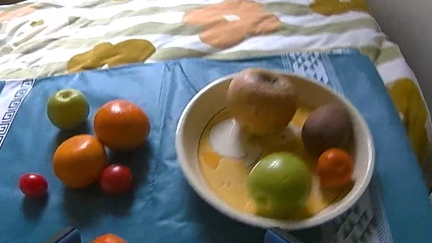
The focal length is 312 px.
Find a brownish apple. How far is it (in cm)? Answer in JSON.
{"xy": [261, 100], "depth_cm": 27.9}
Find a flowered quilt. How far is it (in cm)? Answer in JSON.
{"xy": [208, 12], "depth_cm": 87.3}
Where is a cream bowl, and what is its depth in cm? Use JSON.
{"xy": [181, 138], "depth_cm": 30.1}
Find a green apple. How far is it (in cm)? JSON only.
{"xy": [279, 184], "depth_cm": 23.5}
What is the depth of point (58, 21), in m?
1.01
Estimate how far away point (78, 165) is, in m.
0.30
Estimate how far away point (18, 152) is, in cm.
37.4
